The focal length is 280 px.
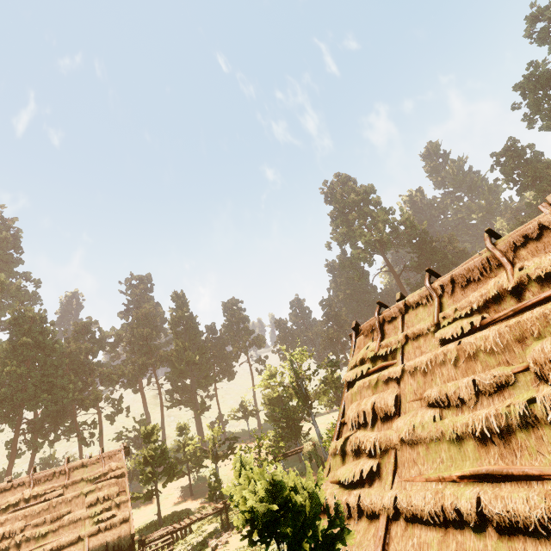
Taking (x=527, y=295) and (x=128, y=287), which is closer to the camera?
(x=527, y=295)

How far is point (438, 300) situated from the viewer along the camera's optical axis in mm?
6969

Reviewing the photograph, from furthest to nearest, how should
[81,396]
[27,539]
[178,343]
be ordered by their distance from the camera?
[178,343], [81,396], [27,539]

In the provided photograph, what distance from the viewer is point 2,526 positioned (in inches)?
568

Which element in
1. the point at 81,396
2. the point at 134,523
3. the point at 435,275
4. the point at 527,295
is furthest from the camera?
the point at 81,396

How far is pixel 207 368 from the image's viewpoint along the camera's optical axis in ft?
190

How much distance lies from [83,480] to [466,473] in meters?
22.4

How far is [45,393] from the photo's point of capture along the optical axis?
37969 mm

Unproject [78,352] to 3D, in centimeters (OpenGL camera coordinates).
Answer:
(-3452, -1352, -4834)

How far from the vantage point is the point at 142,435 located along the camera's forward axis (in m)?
28.9

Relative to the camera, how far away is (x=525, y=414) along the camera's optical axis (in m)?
3.82

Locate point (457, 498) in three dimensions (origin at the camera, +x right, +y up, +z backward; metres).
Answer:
(2.52, -3.08, -3.82)

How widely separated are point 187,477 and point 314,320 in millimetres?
45866

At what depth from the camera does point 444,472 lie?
4.30m

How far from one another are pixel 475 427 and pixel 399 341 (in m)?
3.13

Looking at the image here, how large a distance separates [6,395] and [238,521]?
46274mm

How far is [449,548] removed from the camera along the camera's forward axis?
3.68 meters

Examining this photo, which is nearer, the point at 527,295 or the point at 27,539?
the point at 527,295

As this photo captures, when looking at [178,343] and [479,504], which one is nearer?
[479,504]

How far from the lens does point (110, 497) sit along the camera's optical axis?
16484mm

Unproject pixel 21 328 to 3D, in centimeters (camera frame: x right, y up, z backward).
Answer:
(-3682, -766, -3988)

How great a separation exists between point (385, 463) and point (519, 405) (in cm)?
272

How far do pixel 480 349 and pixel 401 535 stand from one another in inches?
131
